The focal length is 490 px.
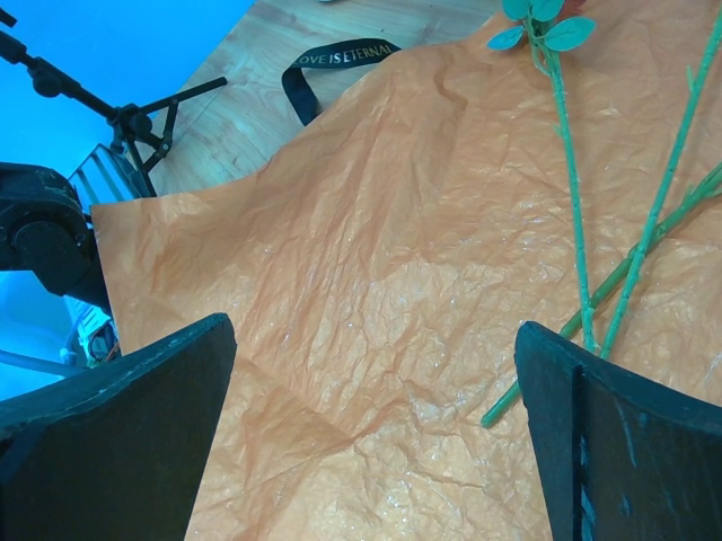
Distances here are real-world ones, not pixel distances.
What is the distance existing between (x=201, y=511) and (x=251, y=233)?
0.213 m

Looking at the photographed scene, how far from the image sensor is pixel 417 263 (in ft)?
1.058

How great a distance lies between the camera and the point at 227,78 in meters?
0.586

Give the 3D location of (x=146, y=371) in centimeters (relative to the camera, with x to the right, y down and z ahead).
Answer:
(-4.4, 2.1, 10.1)

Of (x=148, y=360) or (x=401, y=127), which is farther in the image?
(x=401, y=127)

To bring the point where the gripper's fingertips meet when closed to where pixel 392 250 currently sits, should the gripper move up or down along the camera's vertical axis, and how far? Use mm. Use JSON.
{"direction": "up", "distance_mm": 31}

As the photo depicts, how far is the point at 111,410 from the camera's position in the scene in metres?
0.088

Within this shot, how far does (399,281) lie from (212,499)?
0.192m

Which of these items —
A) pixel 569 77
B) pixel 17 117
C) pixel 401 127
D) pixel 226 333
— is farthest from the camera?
pixel 17 117

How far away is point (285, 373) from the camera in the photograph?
1.139 ft

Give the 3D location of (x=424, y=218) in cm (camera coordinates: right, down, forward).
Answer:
(4.5, -3.6, 33.4)

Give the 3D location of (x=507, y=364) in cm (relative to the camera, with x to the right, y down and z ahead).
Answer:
(8.3, 5.3, 26.7)

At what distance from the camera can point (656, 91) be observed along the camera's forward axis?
0.944ft

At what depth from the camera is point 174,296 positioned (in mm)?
423

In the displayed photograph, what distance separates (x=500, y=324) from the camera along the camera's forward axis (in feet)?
0.913

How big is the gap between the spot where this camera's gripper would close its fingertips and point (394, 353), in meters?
0.163

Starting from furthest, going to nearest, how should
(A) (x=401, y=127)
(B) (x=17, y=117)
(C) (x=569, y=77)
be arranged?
(B) (x=17, y=117)
(A) (x=401, y=127)
(C) (x=569, y=77)

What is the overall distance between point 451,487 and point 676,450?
216mm

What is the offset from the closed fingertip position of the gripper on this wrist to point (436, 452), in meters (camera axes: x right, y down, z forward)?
(0.038, 0.084, 0.118)

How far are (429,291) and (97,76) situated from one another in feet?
1.847

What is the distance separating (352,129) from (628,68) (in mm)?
204

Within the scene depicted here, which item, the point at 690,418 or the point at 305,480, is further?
the point at 305,480

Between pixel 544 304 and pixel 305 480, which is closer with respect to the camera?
pixel 544 304

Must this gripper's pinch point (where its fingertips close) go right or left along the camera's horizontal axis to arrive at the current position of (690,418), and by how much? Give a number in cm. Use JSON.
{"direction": "right", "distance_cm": 4.5}

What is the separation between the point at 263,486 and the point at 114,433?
250 millimetres

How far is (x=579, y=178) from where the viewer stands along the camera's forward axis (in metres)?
0.290

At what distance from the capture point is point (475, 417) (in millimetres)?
264
